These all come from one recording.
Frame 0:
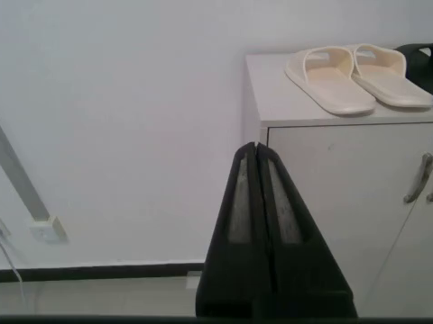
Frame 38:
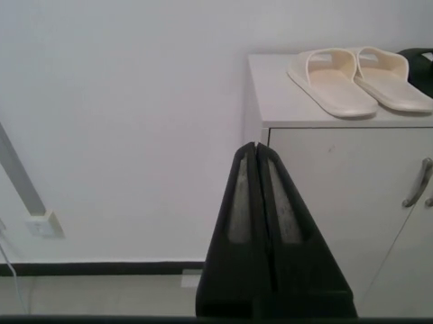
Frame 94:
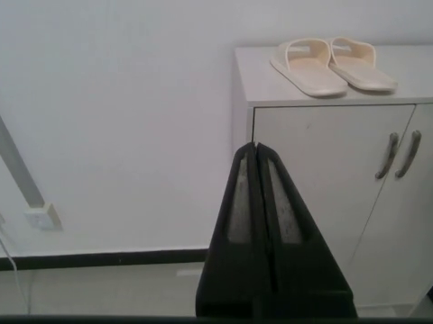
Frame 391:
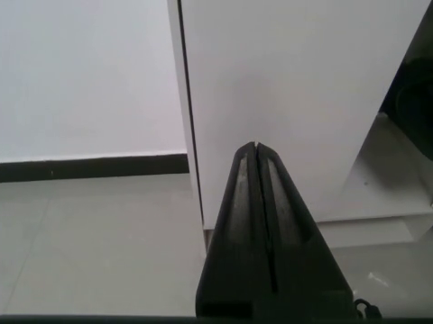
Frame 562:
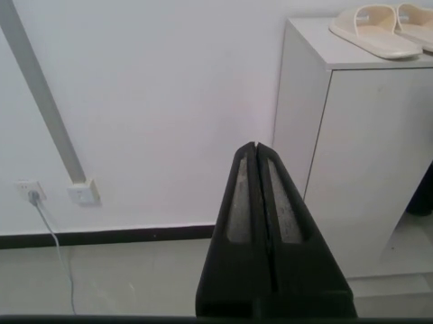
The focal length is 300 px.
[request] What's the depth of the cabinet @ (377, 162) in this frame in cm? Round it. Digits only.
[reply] 59
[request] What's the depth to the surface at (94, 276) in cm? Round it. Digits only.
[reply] 107
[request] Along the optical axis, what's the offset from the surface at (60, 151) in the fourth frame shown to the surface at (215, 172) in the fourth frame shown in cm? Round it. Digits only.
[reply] -34
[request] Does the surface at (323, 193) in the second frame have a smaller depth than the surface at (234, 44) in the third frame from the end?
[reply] yes
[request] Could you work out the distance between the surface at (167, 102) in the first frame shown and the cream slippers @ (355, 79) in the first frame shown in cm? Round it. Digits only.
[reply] 43
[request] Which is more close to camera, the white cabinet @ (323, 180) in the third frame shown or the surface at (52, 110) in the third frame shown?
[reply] white cabinet @ (323, 180) in the third frame shown
